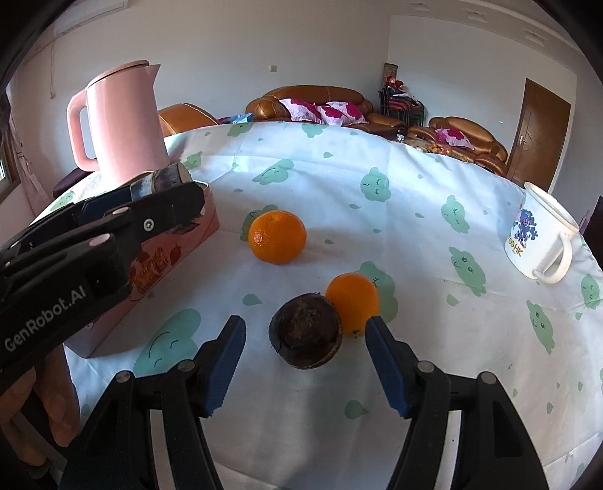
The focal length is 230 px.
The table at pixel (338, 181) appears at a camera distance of 31 centimetres.
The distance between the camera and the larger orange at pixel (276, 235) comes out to 17 centimetres.
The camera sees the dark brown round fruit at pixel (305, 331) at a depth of 11 centimetres.
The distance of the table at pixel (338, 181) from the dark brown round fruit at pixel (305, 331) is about 25 centimetres.
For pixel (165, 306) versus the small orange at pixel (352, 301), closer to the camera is the small orange at pixel (352, 301).
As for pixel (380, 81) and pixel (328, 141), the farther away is pixel (380, 81).
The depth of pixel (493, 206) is 26 centimetres.
